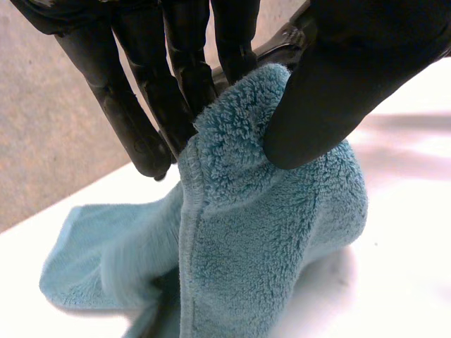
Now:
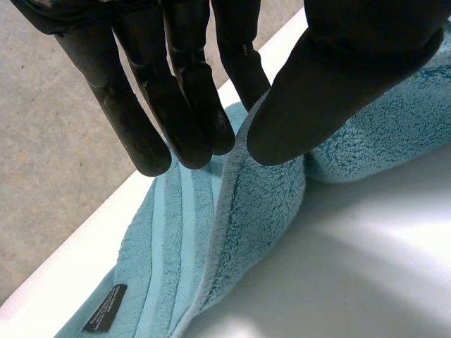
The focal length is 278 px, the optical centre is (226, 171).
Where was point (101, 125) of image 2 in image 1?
[84, 130]
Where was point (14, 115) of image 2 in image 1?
[7, 101]
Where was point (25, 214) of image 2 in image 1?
out of view
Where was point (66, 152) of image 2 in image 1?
[45, 145]
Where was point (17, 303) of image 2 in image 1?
out of view
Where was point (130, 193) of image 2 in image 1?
[94, 197]
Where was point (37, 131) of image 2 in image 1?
[24, 120]
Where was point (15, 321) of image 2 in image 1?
out of view
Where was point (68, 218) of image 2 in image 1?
[27, 205]
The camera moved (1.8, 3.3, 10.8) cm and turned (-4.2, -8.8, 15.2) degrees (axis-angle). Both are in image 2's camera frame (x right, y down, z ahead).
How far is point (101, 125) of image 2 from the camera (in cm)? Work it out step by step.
Same point in image 1: (84, 130)
Lens distortion: small
Corrected for the turn = (84, 130) rotated by (4.2, 8.8, -15.2) degrees = (125, 144)
Disparity in x = 125 - 101 = 24 px
Pixels from centre = 125 - 226 = -101 px
Depth = (focal length * move right - pixels from centre * move ahead) / disparity = (278 * 1.8 - (-101) * 10.8) / 24 = (500.4 - (-1090.8)) / 24 = 1591.2 / 24 = 66.3 cm
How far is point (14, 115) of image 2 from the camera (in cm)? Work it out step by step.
Same point in image 1: (7, 101)
Lens distortion: small
Corrected for the turn = (7, 101) rotated by (4.2, 8.8, -15.2) degrees = (55, 137)
Disparity in x = 55 - 14 = 41 px
Pixels from centre = 55 - 226 = -171 px
Depth = (focal length * move right - pixels from centre * move ahead) / disparity = (278 * 1.8 - (-171) * 10.8) / 41 = (500.4 - (-1846.8)) / 41 = 2347.2 / 41 = 57.2 cm
